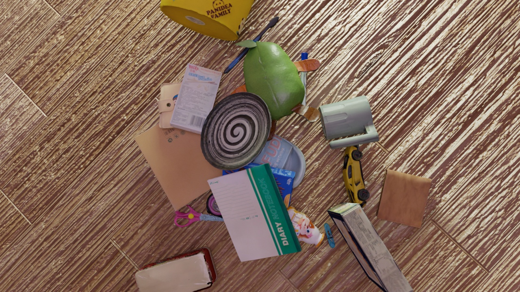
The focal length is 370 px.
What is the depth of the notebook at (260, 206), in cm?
81.1
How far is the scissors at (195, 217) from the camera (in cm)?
87.3
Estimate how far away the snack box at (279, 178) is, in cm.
81.7
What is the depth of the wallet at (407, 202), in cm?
84.0
